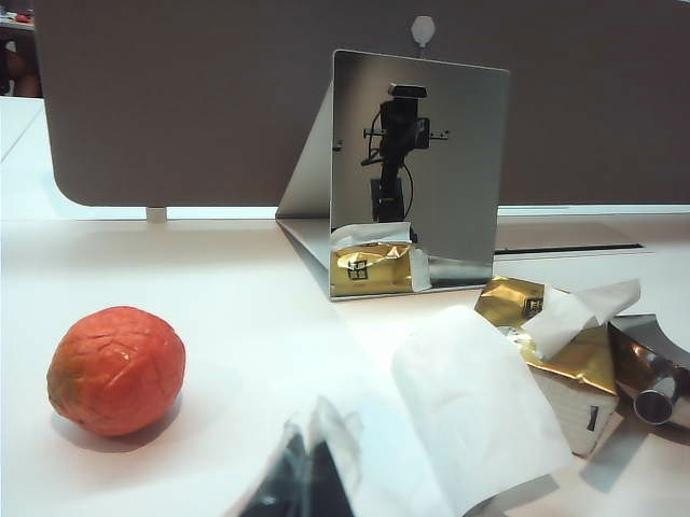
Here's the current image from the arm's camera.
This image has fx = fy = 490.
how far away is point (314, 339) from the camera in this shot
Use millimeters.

418

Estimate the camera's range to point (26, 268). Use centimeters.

45.8

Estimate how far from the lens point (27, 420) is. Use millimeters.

300

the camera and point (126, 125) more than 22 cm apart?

Yes

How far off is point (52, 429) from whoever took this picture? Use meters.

0.297

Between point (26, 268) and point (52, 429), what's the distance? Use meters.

0.224

